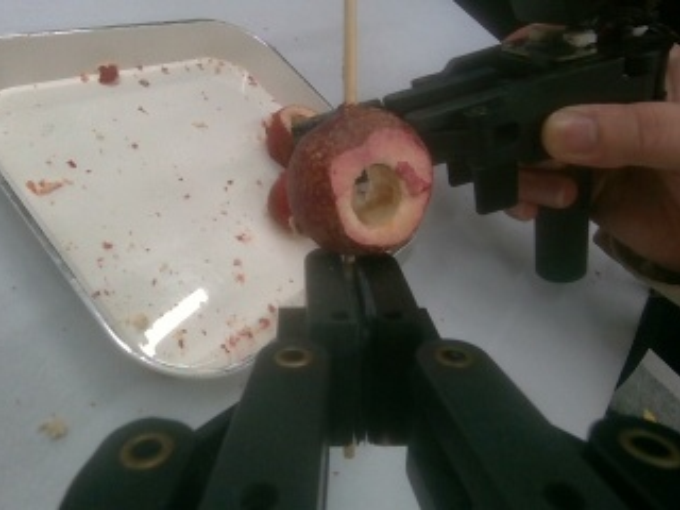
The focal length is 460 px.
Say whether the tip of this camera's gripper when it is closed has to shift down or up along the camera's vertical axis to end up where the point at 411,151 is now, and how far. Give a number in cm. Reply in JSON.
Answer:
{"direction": "up", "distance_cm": 2.4}

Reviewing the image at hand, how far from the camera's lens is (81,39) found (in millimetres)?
179

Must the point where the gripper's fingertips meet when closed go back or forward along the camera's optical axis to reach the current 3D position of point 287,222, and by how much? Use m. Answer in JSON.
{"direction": "forward", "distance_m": 0.081}

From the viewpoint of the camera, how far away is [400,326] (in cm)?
7.8

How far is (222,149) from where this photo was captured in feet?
0.658

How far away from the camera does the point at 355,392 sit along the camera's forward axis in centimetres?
7.7

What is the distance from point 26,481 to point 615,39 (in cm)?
22.8

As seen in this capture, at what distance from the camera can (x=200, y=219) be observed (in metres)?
0.174

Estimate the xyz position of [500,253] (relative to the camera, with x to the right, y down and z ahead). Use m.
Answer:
(0.088, 0.000, 0.263)

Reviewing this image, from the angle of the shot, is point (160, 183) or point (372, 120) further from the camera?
point (160, 183)

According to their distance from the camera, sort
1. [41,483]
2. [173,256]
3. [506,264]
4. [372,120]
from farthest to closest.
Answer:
[506,264], [173,256], [41,483], [372,120]

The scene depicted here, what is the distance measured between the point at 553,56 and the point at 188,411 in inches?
6.92

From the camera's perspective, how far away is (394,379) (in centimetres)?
7.7

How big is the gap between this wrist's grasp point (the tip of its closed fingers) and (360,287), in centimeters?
2.6

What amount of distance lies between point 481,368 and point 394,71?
0.989 ft

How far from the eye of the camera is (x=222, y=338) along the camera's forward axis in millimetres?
152

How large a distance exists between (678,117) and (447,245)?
11.0cm

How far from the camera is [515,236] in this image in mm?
279

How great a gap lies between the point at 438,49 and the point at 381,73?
0.096m

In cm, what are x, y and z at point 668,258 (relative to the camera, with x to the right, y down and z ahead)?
(14.5, 0.2, 21.6)

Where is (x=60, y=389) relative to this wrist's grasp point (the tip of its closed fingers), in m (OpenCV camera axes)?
(-0.078, 0.030, 0.009)

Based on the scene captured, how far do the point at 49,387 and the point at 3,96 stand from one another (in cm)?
11.4

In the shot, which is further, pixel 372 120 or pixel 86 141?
pixel 86 141

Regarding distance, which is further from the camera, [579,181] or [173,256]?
[579,181]

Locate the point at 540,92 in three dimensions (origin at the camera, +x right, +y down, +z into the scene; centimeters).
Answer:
(6.7, -5.4, 15.9)

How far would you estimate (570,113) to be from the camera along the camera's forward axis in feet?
0.513

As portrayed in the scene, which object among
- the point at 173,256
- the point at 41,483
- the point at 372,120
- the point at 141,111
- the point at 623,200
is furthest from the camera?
the point at 623,200
